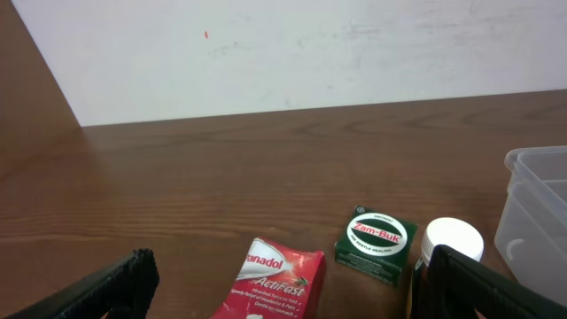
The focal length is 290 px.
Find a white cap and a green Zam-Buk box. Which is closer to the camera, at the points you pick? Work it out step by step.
White cap: at (449, 231), depth ≈ 16.7 cm
Green Zam-Buk box: at (373, 246), depth ≈ 26.5 cm
Depths: 16.7 < 26.5
Closer to the camera: white cap
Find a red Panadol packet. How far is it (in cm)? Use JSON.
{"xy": [276, 287], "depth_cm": 22.9}
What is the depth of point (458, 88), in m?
0.569
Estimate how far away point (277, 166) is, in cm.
44.4
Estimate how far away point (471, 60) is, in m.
0.540
